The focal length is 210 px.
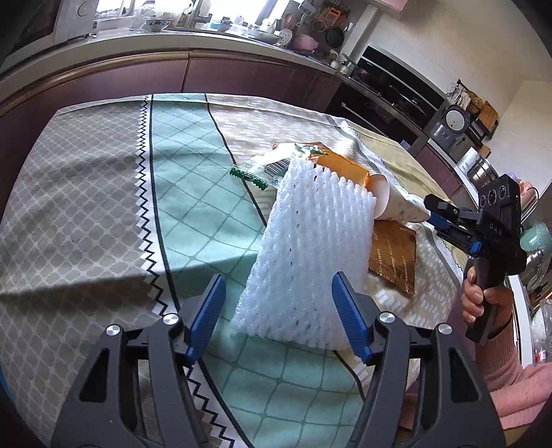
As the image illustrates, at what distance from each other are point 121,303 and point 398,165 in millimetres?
563

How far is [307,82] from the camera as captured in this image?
1150 millimetres

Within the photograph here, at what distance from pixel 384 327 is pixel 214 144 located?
0.220 meters

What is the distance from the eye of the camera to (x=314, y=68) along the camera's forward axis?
3.465ft

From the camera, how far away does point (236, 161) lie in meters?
0.209

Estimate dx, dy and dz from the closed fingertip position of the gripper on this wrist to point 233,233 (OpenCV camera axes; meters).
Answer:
(-0.032, -0.027, 0.023)

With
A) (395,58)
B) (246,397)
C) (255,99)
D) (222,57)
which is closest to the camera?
(246,397)

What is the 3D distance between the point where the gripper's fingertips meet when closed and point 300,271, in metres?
0.017

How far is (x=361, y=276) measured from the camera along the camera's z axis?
134 millimetres

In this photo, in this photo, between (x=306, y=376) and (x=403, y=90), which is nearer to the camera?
(x=306, y=376)

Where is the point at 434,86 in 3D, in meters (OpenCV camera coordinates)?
(1.455, -1.274, 1.261)

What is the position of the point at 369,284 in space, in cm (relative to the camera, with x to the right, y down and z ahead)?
(8.3, 5.7, 17.6)

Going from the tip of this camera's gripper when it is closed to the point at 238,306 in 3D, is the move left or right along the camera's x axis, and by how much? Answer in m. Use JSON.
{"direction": "left", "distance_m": 0.023}

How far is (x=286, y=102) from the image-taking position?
1.109 meters

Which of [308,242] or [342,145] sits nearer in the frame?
[308,242]

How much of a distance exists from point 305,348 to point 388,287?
0.113m

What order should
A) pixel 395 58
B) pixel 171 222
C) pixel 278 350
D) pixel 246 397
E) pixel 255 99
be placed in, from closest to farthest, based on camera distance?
pixel 246 397
pixel 278 350
pixel 171 222
pixel 255 99
pixel 395 58

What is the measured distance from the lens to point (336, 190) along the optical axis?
5.52 inches

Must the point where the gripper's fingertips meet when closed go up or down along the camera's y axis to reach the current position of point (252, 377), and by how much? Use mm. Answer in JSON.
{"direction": "down", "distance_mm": 52}

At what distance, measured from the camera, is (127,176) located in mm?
141

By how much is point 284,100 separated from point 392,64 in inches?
52.66

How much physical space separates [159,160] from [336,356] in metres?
0.213

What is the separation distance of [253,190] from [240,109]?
18.3 cm

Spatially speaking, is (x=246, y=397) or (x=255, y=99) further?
(x=255, y=99)

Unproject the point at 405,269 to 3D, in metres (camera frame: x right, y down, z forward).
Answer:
(0.135, 0.050, 0.194)

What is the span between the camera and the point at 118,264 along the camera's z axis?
0.323 ft

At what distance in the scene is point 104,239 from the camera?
105mm
